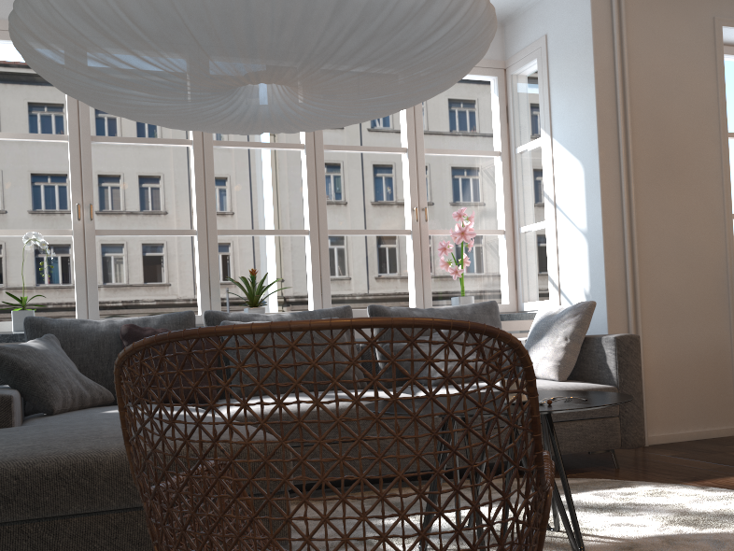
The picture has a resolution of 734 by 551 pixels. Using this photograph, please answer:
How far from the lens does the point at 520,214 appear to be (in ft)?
60.5

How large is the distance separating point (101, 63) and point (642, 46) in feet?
11.8

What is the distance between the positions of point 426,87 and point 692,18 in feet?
10.3

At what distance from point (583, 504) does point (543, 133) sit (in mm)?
2809

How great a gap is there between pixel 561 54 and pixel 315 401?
4407mm

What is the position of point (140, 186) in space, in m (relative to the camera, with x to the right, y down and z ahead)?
(-15.92, -6.24, 58.49)

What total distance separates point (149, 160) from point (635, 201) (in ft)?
187

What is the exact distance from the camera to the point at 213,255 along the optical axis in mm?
4884

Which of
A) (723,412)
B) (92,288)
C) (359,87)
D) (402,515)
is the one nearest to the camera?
(402,515)

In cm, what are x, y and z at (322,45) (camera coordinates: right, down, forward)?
(-12, -60, 222)

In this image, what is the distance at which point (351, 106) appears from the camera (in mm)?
2734

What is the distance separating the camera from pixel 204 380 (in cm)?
391

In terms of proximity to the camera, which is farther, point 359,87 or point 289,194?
point 289,194

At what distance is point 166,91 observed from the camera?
97.5 inches

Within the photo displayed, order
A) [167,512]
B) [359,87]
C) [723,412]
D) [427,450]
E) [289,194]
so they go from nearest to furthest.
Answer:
[167,512]
[359,87]
[427,450]
[723,412]
[289,194]

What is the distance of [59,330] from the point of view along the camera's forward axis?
3953mm

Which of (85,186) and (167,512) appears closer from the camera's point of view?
(167,512)

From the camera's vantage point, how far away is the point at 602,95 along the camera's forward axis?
482 cm

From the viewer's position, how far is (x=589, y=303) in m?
4.22

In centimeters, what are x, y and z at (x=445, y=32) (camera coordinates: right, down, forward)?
(22, -67, 233)

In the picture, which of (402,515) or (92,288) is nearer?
(402,515)

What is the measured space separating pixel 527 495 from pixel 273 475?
4.18ft

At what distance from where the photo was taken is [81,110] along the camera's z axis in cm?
470
